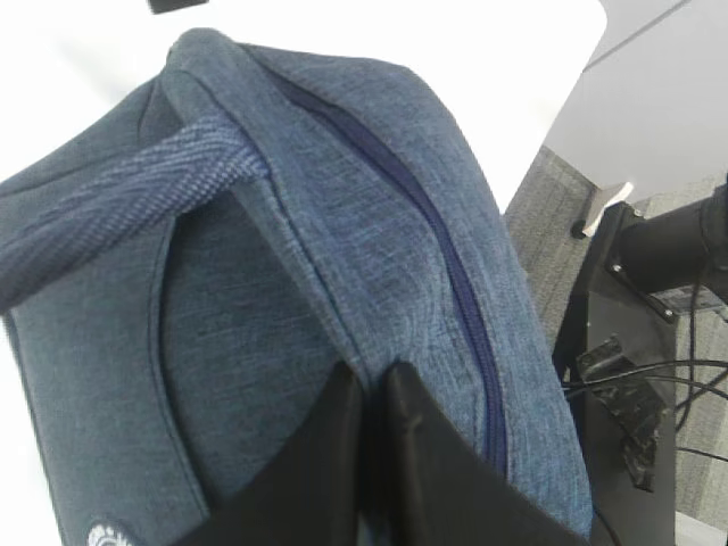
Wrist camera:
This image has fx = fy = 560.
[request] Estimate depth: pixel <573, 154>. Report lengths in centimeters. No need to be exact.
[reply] 160
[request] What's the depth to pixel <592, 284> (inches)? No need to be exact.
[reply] 21
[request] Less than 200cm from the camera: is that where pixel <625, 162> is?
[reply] yep
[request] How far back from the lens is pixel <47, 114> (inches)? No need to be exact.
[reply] 16
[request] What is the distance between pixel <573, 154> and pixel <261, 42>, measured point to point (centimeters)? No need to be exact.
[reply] 130
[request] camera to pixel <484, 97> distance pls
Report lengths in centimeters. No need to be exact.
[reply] 60
